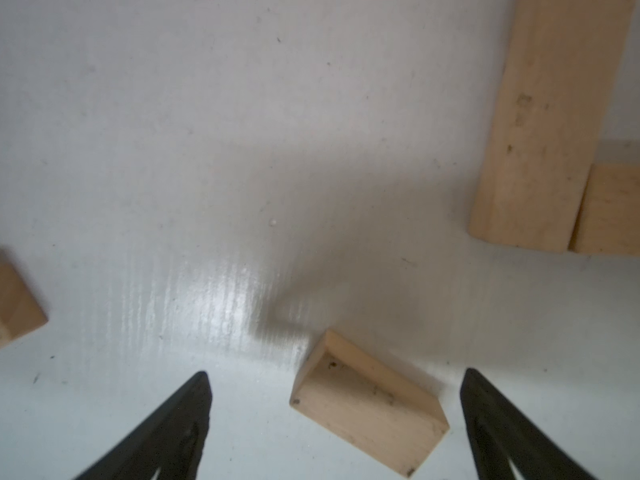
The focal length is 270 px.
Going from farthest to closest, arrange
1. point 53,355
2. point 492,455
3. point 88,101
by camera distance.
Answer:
point 53,355
point 88,101
point 492,455

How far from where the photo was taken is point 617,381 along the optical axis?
0.119 m

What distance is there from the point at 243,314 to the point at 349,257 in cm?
5.2

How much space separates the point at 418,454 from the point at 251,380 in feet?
0.255

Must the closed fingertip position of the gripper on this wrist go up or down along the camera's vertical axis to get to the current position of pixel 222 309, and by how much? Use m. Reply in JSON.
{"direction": "up", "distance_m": 0.021}

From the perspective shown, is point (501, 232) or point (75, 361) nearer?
point (501, 232)

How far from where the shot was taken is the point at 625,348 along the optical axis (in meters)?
0.117

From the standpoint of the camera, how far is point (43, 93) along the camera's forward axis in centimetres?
10.3

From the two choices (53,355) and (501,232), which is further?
(53,355)

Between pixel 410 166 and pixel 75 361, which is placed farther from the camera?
pixel 75 361

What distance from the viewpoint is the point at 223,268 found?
0.115m

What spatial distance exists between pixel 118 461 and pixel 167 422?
0.013 meters

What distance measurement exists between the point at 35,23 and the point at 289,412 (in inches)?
6.90

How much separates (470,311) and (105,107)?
0.544ft

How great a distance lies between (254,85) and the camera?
0.327ft

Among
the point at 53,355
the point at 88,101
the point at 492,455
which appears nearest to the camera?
the point at 492,455

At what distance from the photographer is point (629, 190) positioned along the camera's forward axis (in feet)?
0.301

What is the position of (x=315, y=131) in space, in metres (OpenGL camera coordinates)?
(-0.002, 0.038, -0.102)

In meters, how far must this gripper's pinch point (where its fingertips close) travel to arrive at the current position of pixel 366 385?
0.022

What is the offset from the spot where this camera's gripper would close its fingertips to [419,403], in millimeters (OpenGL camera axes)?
(39, -15, -18)

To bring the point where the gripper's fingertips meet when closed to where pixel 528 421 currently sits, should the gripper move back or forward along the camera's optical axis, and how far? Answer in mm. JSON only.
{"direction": "back", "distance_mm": 26}

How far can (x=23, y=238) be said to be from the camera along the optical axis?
113 mm

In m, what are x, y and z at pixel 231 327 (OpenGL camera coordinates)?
(-0.039, -0.036, -0.120)

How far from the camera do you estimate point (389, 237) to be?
10.9cm

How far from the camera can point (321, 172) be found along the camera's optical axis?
105 millimetres

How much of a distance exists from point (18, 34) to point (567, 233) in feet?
0.687

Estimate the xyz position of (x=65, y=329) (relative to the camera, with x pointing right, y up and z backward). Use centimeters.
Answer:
(-11.0, -3.6, -12.0)
